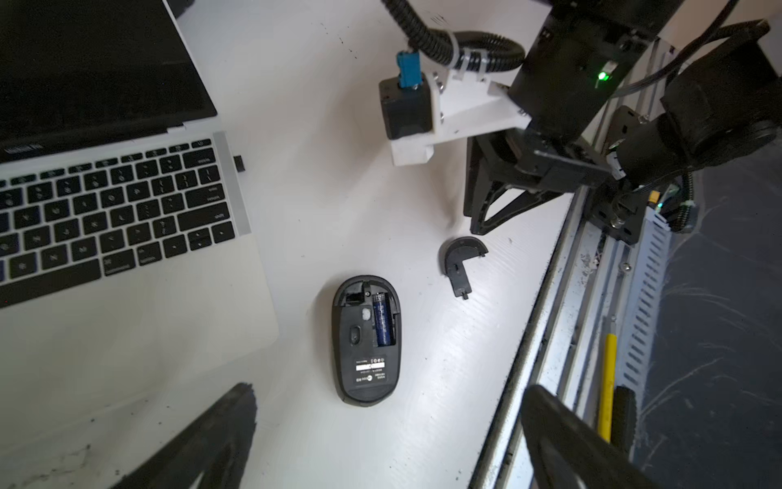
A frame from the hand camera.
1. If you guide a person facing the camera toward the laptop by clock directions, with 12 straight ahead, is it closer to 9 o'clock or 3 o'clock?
3 o'clock
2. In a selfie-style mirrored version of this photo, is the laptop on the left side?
no
